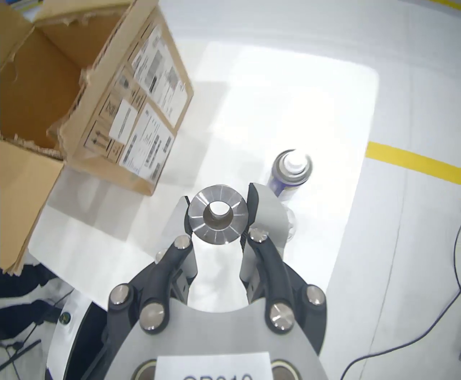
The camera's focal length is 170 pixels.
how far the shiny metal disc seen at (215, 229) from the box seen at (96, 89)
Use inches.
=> About 7.7 inches.
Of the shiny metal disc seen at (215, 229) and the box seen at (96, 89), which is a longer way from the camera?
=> I'd go with the box.
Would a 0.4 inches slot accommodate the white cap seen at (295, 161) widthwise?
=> Nope
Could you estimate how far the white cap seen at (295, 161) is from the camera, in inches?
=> Around 7.3 inches.
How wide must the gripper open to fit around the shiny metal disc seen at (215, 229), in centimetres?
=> Probably around 3.7 centimetres.
